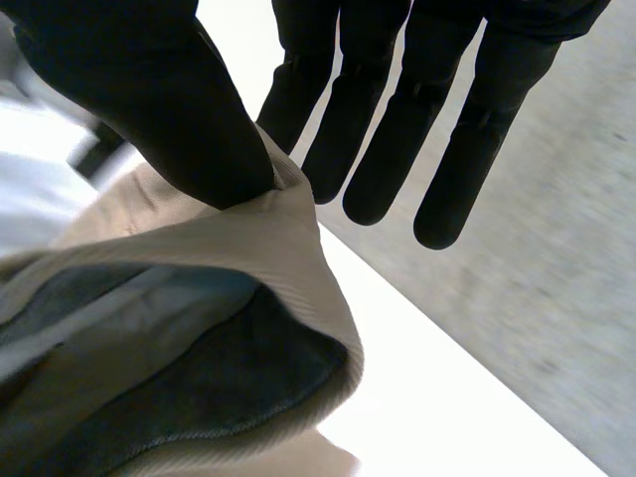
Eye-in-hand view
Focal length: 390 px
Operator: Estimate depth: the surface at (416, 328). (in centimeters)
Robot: Around 69 centimeters
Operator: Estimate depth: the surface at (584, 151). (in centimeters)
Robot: Around 62 centimeters
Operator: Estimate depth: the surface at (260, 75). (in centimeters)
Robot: Around 89 centimeters
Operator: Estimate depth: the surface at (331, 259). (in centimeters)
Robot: Around 77 centimeters
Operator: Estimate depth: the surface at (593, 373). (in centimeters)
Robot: Around 60 centimeters
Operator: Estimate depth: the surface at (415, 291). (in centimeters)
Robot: Around 79 centimeters
